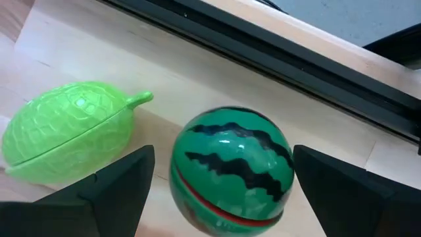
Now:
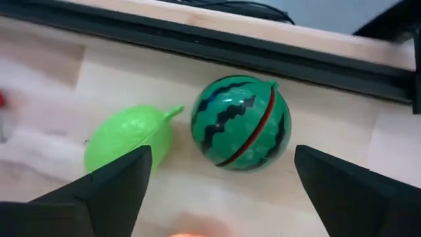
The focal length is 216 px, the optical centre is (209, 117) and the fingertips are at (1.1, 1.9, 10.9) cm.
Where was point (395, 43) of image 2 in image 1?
[408, 68]
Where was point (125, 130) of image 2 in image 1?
[66, 113]
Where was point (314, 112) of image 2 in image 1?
[307, 128]
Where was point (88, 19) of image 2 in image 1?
out of view
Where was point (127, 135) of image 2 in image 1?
[67, 120]
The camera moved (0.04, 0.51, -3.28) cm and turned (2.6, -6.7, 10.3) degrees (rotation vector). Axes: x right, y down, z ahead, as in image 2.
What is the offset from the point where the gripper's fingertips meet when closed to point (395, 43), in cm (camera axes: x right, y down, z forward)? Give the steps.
Same point in image 1: (408, 68)
Lens distortion: small
Corrected for the turn = (408, 68) rotated by (-2.6, 6.7, -10.3) degrees = (444, 32)
Shift in x = 444 - 395 = 49 px
Pixels from centre = 444 - 209 = 235 px
Depth = (focal length · move right - pixels from centre · move ahead) / shift = (216 · 0.04 - 235 · (-3.28)) / 49 = (8.64 - (-770.8)) / 49 = 779.44 / 49 = 15.9 cm
Right of the camera ≈ 14.0 cm
Down from the camera ≈ -5.6 cm
Offset = (right, down, depth) - fingertips = (14.0, -5.6, 15.9) - (1.1, 1.9, 10.9) = (12.9, -7.5, 5.0) cm
Between the fingers? no
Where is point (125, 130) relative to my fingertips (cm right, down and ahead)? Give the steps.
Same point in image 1: (66, 113)
Lens distortion: small
Corrected for the turn = (66, 113) rotated by (-2.6, 6.7, -10.3) degrees = (102, 145)
Shift in x = 102 - 125 = -23 px
Pixels from centre = 102 - 209 = -107 px
Depth = (focal length · move right - pixels from centre · move ahead) / shift = (216 · 0.04 - (-107) · (-3.28)) / (-23) = (8.64 - 350.96) / (-23) = -342.32 / (-23) = 14.9 cm
Right of the camera = (x - centre x) · depth / focal length = (125 - 209) · 14.9 / 216 = -5.8 cm
Down from the camera = (y - centre y) · depth / focal length = (130 - 117) · 14.9 / 216 = 0.9 cm
Offset = (right, down, depth) - fingertips = (-5.8, 0.9, 14.9) - (1.1, 1.9, 10.9) = (-6.9, -1.0, 4.0) cm
Between the fingers? no
